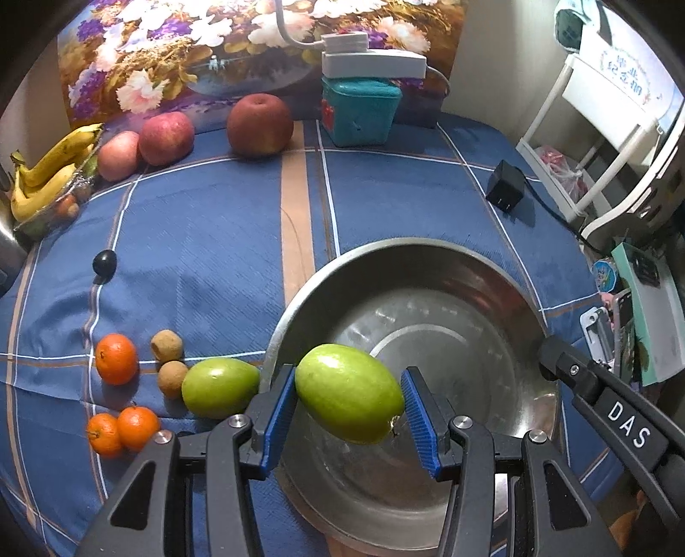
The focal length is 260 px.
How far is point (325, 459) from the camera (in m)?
0.15
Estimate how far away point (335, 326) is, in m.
0.19
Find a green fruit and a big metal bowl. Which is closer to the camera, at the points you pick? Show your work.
Green fruit: at (348, 391), depth ~ 9.5 cm
Big metal bowl: at (429, 304), depth ~ 21.0 cm
Compare the depths: 9.5 < 21.0
Closer to the camera: green fruit
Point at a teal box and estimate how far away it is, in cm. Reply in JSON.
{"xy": [358, 107], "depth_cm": 23.0}
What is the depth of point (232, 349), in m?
0.17
